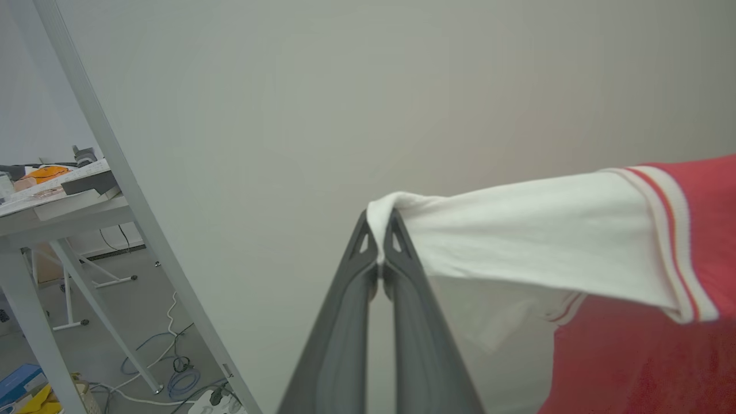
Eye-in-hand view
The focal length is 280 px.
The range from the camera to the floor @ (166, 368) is 1.084 meters.
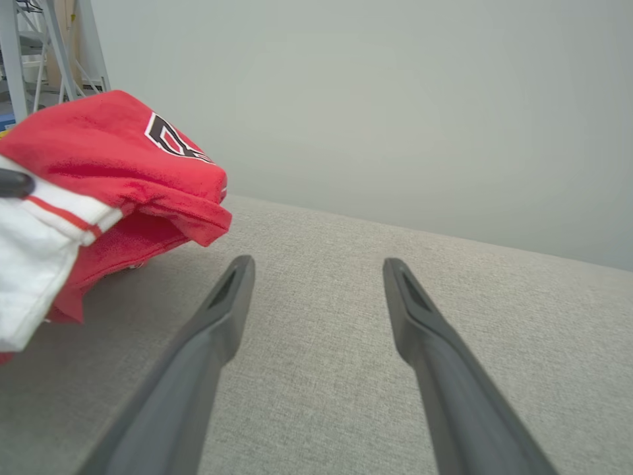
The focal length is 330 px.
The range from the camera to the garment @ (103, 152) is 0.150 meters.
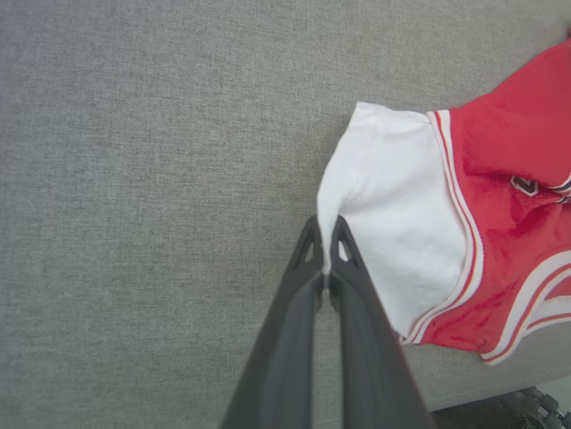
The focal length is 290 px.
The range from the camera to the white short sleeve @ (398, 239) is 0.153 meters.
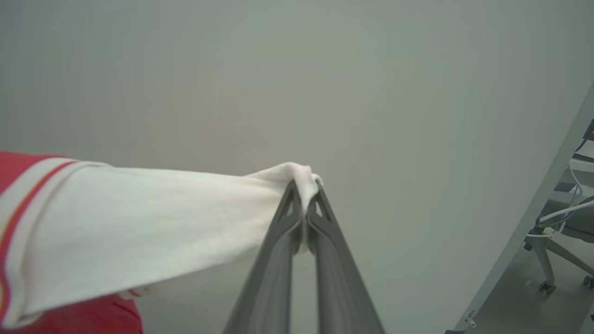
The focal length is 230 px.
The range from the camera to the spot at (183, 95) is 0.308 meters.
